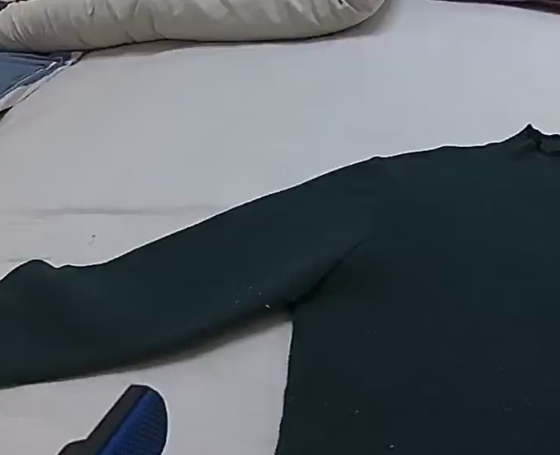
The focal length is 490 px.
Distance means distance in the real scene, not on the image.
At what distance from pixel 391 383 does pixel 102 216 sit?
1.043 feet

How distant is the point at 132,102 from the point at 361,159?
0.350 metres

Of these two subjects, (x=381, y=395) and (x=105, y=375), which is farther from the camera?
(x=105, y=375)

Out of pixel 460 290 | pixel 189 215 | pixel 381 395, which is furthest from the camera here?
pixel 189 215

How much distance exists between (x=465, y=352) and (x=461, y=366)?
1.0cm

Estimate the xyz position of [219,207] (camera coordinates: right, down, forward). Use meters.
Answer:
(-0.054, -0.018, 0.429)

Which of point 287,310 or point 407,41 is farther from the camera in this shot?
point 407,41

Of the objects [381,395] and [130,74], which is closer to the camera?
[381,395]

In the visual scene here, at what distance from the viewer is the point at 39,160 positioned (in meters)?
0.561

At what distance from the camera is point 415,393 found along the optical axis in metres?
0.245

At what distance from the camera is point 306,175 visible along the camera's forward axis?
449mm

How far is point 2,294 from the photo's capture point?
359mm

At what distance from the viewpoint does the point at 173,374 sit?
30.5 centimetres

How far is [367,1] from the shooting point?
662 millimetres

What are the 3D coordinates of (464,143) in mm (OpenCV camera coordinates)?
(182, -85, 457)

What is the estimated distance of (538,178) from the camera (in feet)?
1.247

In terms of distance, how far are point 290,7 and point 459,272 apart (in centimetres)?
53.9

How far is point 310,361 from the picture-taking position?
0.287 m

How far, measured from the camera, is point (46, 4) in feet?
2.572

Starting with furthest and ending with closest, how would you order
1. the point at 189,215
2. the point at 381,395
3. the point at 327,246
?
the point at 189,215, the point at 327,246, the point at 381,395

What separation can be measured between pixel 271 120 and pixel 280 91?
0.253 feet

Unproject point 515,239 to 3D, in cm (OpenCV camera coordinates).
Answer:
(16.8, 0.8, 32.2)

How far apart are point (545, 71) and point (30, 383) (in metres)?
0.681
